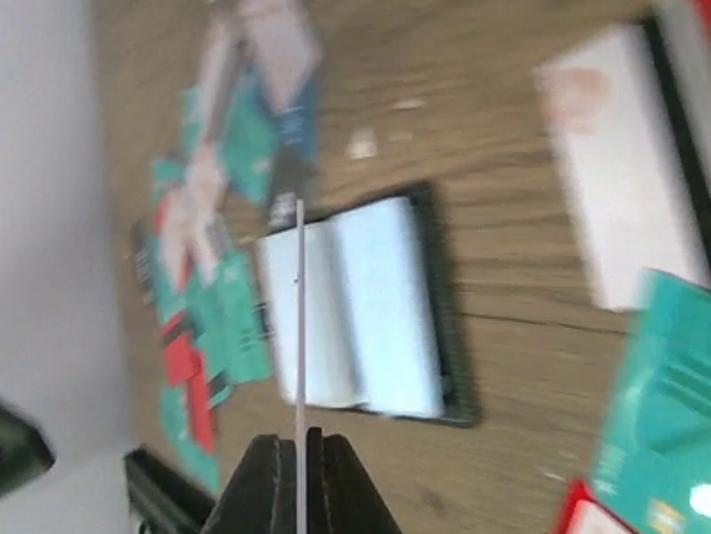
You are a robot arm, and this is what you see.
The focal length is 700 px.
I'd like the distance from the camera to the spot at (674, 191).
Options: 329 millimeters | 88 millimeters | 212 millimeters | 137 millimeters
212 millimeters
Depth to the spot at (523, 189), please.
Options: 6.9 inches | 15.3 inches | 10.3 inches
10.3 inches
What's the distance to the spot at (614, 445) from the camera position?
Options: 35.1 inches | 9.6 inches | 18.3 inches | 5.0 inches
9.6 inches
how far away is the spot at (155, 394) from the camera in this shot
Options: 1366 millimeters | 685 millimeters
685 millimeters
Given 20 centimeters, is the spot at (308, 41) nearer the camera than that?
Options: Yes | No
No
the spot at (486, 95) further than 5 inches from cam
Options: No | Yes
Yes
